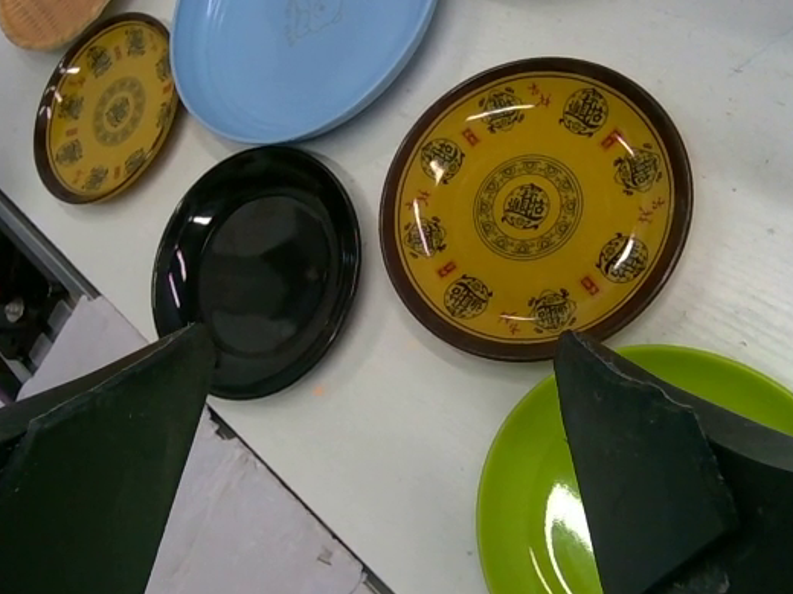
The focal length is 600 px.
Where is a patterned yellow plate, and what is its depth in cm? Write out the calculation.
Position in the image: (537, 203)
Opposite edges: (386, 263), (685, 152)
Size in the image = sqrt((685 - 386)^2 + (263 - 152)^2) = 319 px
Physical size ≈ 15.1 cm
Depth = focal length * physical size / size in the image = 600 * 15.1 / 319 = 28.4 cm
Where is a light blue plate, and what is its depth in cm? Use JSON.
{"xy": [307, 2], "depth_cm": 39.0}
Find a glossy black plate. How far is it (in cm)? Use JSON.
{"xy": [260, 249], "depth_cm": 36.5}
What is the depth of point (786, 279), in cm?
24.7
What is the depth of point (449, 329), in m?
0.296
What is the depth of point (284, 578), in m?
0.319
